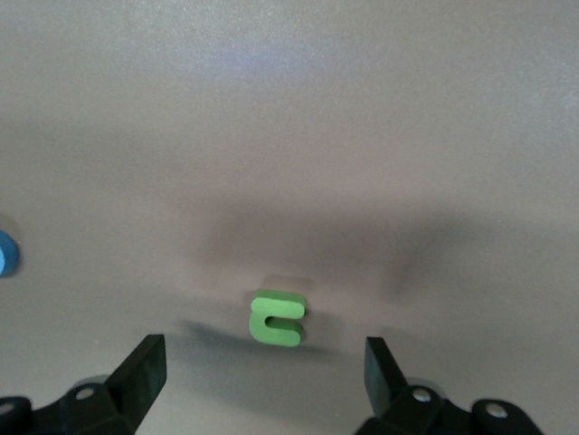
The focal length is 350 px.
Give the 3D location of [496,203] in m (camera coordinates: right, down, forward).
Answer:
(0.087, -0.007, 0.147)

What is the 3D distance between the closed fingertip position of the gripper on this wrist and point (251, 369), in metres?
0.022

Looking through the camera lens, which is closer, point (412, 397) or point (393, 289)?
point (412, 397)

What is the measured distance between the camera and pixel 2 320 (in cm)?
17.6

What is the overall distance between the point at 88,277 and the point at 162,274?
1.46 inches

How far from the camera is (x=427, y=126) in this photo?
0.141 meters

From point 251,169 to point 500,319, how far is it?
0.437ft

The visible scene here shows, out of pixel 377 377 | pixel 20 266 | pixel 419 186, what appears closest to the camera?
pixel 377 377

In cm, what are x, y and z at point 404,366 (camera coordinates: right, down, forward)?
(5.5, 7.2, 17.0)

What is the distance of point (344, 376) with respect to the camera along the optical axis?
0.569 feet

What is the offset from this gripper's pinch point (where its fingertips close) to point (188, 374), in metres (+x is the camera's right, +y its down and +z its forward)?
(-0.042, 0.020, 0.015)

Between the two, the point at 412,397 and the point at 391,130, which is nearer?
the point at 412,397

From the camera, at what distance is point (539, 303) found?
0.158 metres

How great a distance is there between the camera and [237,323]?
6.66 inches

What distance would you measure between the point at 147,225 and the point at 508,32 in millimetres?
167

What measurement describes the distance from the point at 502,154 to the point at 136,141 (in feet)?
0.503

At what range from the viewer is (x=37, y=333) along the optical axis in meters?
0.177

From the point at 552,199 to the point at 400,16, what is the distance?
98 mm

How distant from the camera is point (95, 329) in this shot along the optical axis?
0.175 meters

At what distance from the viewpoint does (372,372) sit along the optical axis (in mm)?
135

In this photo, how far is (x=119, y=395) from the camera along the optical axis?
0.113 metres

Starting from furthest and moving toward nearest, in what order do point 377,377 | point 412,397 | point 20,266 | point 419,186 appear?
point 20,266
point 419,186
point 377,377
point 412,397

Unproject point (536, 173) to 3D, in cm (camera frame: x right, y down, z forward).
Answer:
(10.1, -1.9, 14.3)

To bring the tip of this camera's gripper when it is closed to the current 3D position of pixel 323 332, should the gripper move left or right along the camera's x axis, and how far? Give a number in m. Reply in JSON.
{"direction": "right", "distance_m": 0.026}

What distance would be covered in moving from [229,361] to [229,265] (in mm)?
52

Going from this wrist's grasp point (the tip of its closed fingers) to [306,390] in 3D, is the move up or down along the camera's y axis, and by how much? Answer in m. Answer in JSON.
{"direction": "down", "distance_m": 0.027}
